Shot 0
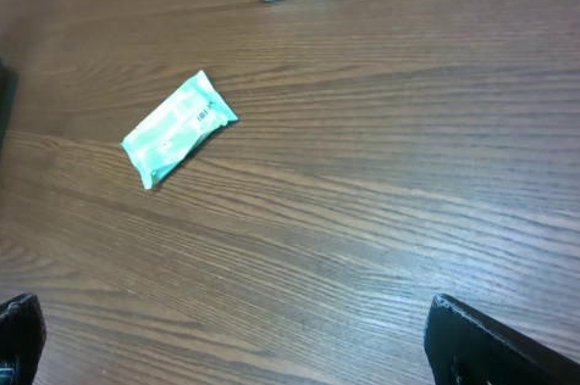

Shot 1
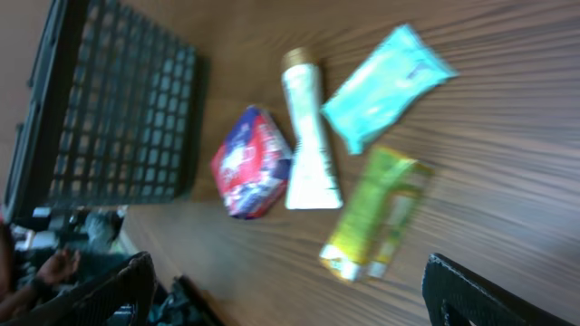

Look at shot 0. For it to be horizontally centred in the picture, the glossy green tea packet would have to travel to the right.
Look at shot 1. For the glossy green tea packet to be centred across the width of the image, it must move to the left.
